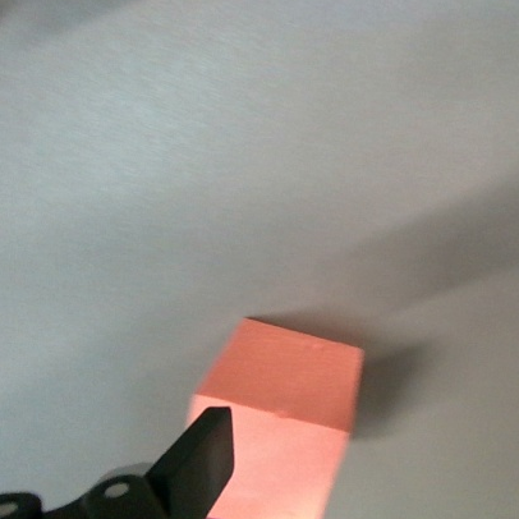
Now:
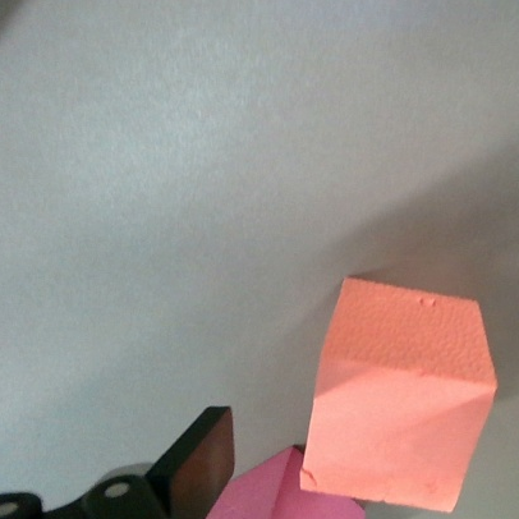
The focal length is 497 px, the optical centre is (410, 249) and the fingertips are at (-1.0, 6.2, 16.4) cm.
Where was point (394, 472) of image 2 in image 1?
[259, 499]
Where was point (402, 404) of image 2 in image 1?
[266, 442]
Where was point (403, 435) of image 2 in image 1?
[266, 468]
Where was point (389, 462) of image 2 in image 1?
[254, 490]
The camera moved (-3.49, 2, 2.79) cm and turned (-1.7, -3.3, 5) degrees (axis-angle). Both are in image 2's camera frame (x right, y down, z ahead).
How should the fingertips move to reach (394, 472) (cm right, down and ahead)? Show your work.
Match in image 1: (259, 499)
Lens distortion: small
With the camera's turn undone = (259, 499) rotated by (1.7, 3.3, -5) degrees = (313, 488)
Shift in x = 313 - 394 = -81 px
Pixels from centre = 313 - 410 = -97 px
Depth = (focal length × move right - pixels from centre × move ahead) / shift = (497 × (-3.49) - (-97) × 2.79) / (-81) = (-1734.53 - (-270.63)) / (-81) = -1463.9 / (-81) = 18.1 cm
Right of the camera = (x - centre x) × depth / focal length = (394 - 410) × 18.1 / 497 = -0.6 cm
Down from the camera = (y - centre y) × depth / focal length = (472 - 249) × 18.1 / 497 = 8.1 cm
From the fingertips = (right, down, depth) - fingertips = (-0.6, 8.1, 18.1) - (-1.0, 6.2, 16.4) = (0.4, 1.9, 1.7) cm
Would the fingertips close on that exact spot? no
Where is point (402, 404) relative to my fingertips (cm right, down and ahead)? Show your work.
Match in image 1: (266, 442)
Lens distortion: small
With the camera's turn undone = (266, 442) rotated by (1.7, 3.3, -5) degrees = (314, 433)
Shift in x = 314 - 402 = -88 px
Pixels from centre = 314 - 410 = -96 px
Depth = (focal length × move right - pixels from centre × move ahead) / shift = (497 × (-3.49) - (-96) × 2.79) / (-88) = (-1734.53 - (-267.84)) / (-88) = -1466.69 / (-88) = 16.7 cm
Right of the camera = (x - centre x) × depth / focal length = (402 - 410) × 16.7 / 497 = -0.3 cm
Down from the camera = (y - centre y) × depth / focal length = (404 - 249) × 16.7 / 497 = 5.2 cm
From the fingertips = (right, down, depth) - fingertips = (-0.3, 5.2, 16.7) - (-1.0, 6.2, 16.4) = (0.7, -1.0, 0.3) cm
Would the fingertips close on that exact spot? yes
